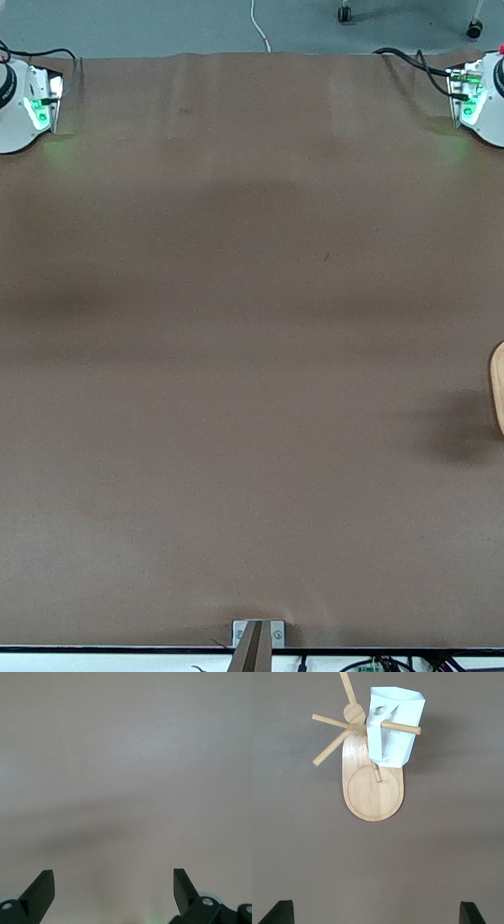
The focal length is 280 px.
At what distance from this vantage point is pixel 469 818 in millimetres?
649

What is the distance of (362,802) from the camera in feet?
2.128

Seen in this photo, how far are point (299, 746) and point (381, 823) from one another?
0.256 meters

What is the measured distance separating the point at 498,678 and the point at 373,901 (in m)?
0.590

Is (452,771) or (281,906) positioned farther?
(452,771)

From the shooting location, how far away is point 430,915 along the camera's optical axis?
680 millimetres

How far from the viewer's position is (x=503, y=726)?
0.625m

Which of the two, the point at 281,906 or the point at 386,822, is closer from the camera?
the point at 281,906

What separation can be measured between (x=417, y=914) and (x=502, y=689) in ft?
1.849

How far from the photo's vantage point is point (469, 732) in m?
0.630

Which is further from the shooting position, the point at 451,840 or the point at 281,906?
the point at 451,840

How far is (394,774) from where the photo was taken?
637 mm

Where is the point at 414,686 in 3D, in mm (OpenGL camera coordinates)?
(82, 246, -627)

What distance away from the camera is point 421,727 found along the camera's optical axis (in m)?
0.635

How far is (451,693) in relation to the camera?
62.4 cm

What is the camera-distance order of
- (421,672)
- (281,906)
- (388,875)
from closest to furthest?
(281,906), (421,672), (388,875)

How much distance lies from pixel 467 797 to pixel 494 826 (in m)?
0.096

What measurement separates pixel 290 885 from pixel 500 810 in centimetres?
53.8

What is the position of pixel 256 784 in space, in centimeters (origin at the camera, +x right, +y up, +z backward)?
(-28.0, 2.9, -66.9)

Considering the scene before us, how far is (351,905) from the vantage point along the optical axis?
68.8 centimetres

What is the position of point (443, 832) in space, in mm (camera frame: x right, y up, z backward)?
(157, -81, -656)

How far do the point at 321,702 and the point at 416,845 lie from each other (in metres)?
0.392

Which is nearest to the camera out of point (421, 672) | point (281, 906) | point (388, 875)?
point (281, 906)
